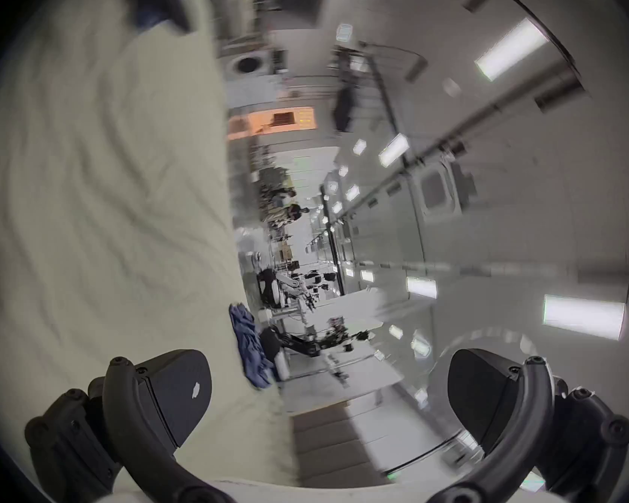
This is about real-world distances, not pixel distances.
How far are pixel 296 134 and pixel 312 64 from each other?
2.668 metres

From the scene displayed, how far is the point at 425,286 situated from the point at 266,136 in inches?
264.21

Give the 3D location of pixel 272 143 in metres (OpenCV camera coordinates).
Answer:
(-1.477, -3.652, 6.632)

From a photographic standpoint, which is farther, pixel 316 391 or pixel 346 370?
pixel 346 370

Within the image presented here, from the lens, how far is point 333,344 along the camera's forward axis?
255.6 cm

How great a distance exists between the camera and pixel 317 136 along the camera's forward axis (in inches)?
268.12

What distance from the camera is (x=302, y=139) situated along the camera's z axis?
22.164ft

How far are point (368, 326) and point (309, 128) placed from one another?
21.558ft

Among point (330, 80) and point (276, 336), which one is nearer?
point (276, 336)

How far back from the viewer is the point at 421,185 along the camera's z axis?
11.545 ft

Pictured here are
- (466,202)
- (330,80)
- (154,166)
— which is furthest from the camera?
(330,80)

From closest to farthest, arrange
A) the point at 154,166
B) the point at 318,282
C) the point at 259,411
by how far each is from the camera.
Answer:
the point at 154,166 → the point at 259,411 → the point at 318,282

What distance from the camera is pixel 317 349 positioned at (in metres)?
2.602

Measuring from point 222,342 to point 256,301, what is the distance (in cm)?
312.3

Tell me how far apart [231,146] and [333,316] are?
17.023 ft

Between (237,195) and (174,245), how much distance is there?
3682 mm

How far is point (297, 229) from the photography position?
7.565 meters

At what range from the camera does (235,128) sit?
3.944 meters

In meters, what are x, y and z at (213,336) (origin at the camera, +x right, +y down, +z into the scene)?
(-0.271, 0.224, 0.501)

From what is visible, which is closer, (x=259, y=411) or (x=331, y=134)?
(x=259, y=411)

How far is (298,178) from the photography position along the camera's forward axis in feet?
24.430

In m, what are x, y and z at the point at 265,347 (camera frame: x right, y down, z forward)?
(-0.599, 1.137, 2.348)

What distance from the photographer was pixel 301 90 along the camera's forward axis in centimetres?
619.8
